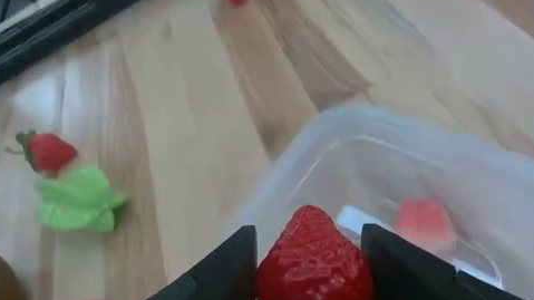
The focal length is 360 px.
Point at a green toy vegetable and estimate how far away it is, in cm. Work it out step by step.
Pixel: (79, 202)
Opposite edges: (40, 197), (126, 199)
Span in the image = √((126 - 40)² + (199 - 197)²) = 86 px
Physical span ≈ 5.6 cm
Depth = focal length × physical span / span in the image = 360 × 5.6 / 86 = 23.4 cm
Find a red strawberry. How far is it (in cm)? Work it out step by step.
Pixel: (49, 153)
Opposite edges: (17, 134), (64, 165)
Span in the image = √((64 - 17)² + (165 - 134)²) = 56 px
Physical span ≈ 4.5 cm
Depth = focal length × physical span / span in the image = 360 × 4.5 / 56 = 28.9 cm
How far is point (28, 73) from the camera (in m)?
0.438
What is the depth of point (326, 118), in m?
0.173
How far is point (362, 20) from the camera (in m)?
0.274
